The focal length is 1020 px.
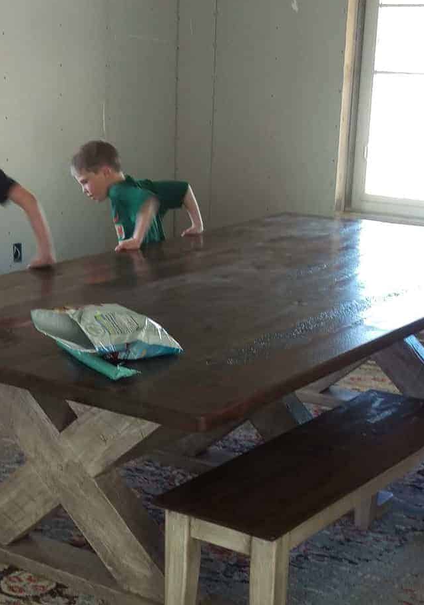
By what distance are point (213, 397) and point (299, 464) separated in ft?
1.75

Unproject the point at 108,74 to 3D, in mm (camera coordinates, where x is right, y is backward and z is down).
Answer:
(-520, -5093, -1135)

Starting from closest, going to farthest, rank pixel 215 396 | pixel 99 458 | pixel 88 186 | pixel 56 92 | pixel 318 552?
pixel 215 396 < pixel 99 458 < pixel 318 552 < pixel 88 186 < pixel 56 92

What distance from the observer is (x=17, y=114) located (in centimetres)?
459

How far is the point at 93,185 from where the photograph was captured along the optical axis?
329cm

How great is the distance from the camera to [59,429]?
98.8 inches

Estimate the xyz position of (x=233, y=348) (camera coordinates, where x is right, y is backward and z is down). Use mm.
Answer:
(47, -2271, 103)

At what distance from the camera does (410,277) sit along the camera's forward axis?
309cm

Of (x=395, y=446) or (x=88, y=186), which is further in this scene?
(x=88, y=186)

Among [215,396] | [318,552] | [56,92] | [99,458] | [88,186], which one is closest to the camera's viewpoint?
[215,396]

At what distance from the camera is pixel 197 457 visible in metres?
3.35

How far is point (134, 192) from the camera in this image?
3.37 meters

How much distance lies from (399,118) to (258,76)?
30.3 inches

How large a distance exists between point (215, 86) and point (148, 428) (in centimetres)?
356

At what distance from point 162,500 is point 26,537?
67 cm

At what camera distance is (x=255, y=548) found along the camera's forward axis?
207cm

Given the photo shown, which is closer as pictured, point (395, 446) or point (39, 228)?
point (395, 446)

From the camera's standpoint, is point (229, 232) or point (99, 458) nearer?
point (99, 458)

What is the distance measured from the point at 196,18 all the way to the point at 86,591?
3714 mm

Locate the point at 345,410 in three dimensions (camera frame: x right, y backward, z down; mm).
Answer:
(362, -2795, 294)

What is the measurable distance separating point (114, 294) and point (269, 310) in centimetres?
43

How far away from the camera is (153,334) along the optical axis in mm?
2181

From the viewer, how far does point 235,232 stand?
381 cm
